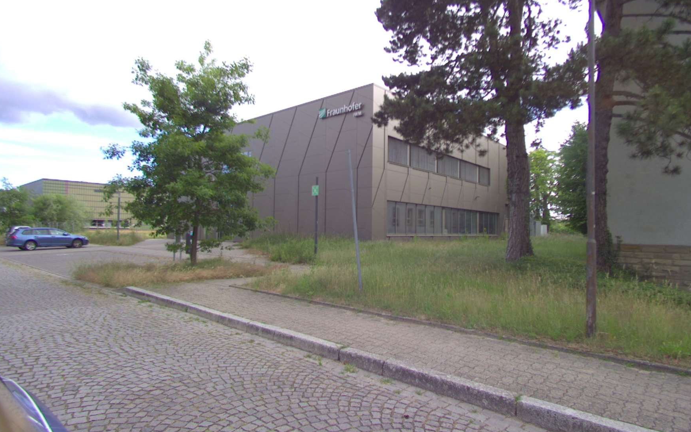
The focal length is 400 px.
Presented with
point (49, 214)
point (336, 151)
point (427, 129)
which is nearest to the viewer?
point (427, 129)

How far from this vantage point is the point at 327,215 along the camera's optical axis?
26.1m

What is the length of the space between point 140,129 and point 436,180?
22.0 m

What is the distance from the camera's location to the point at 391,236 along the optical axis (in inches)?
984

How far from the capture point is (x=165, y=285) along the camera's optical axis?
985cm

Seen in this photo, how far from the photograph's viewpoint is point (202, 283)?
1018cm

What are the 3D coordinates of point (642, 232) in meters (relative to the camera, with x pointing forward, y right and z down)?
(14.82, 11.26, 0.59)

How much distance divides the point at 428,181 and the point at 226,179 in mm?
18801

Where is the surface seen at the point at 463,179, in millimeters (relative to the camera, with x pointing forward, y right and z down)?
(33282, 9991, -3006)

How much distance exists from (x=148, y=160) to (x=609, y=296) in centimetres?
1229

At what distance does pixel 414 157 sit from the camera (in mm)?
27711

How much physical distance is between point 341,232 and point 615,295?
1886 centimetres

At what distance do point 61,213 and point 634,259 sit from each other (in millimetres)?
79047

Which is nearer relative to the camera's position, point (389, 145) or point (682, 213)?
point (682, 213)

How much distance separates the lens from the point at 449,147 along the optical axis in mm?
10718

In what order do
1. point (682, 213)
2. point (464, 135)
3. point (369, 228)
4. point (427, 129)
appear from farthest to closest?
point (369, 228)
point (682, 213)
point (427, 129)
point (464, 135)

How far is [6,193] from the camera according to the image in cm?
3431

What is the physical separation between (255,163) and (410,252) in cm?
920

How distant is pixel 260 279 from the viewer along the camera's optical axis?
11.6m

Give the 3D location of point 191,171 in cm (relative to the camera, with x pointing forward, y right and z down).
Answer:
(1119, -432, -121)

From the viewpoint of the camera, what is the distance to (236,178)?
1232 centimetres

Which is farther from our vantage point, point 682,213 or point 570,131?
point 570,131

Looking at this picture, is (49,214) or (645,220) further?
(49,214)
